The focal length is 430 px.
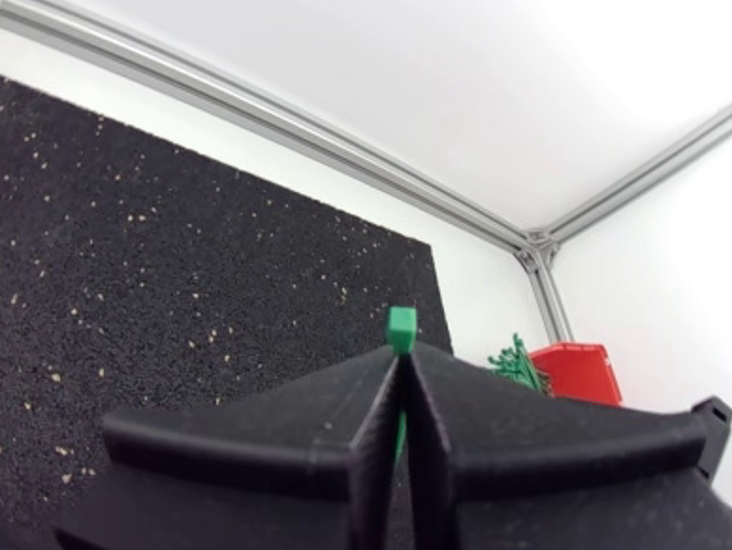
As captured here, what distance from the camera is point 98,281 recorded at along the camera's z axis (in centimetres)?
28.4

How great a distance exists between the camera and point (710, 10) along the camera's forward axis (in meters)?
0.38

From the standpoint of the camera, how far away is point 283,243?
434mm

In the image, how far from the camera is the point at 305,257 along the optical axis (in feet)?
1.47

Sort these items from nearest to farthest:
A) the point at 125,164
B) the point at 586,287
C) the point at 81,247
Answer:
1. the point at 81,247
2. the point at 125,164
3. the point at 586,287

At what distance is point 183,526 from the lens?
3.3cm

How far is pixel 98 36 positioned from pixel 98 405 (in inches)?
14.28

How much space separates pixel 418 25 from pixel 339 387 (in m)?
0.48

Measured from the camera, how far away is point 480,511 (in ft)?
0.12

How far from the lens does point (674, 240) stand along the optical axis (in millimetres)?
658

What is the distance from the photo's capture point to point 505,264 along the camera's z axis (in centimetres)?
81.2

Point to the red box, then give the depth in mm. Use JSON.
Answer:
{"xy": [580, 373], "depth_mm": 646}

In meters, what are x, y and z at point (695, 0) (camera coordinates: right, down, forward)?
(0.461, -0.380, 0.373)

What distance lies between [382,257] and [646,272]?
0.54 metres

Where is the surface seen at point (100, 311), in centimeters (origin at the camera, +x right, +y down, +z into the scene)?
(-19.9, 3.1, 27.6)

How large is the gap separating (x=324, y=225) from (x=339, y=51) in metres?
0.21

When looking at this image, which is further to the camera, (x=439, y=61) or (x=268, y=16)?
(x=439, y=61)

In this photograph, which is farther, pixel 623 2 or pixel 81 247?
pixel 623 2
